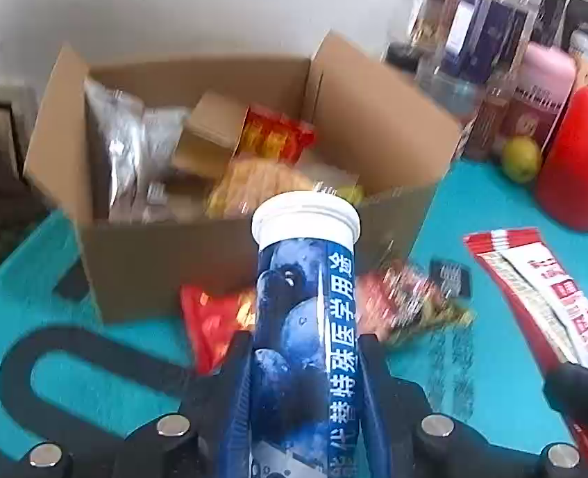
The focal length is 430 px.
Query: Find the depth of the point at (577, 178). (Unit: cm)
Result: About 39.4 cm.
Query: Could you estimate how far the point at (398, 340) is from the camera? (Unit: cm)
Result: About 24.3 cm.
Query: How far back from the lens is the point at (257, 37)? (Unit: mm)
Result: About 601 mm.
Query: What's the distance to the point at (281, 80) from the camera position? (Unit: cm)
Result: About 43.3 cm.
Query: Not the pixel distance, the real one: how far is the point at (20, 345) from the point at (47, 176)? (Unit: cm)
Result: About 11.8 cm.
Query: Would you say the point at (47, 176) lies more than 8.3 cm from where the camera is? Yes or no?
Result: Yes.
